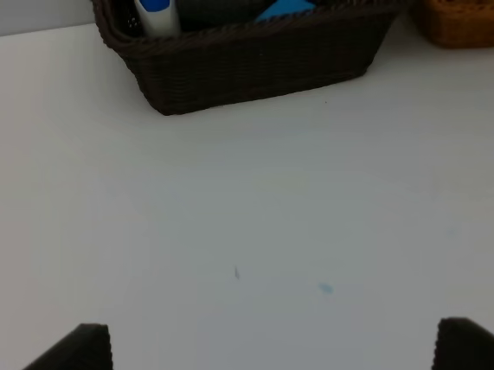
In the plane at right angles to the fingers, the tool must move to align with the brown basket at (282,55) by 2 cm right and 2 cm up.
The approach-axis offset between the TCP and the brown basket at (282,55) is 40 cm.
